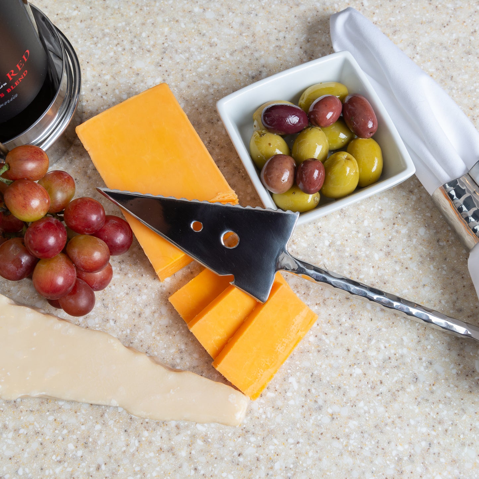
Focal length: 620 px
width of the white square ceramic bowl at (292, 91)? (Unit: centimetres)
9.1
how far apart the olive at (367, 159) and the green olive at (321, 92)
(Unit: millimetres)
44
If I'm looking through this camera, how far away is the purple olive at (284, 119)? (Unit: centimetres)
31.7
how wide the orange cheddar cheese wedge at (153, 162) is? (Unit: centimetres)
5.5
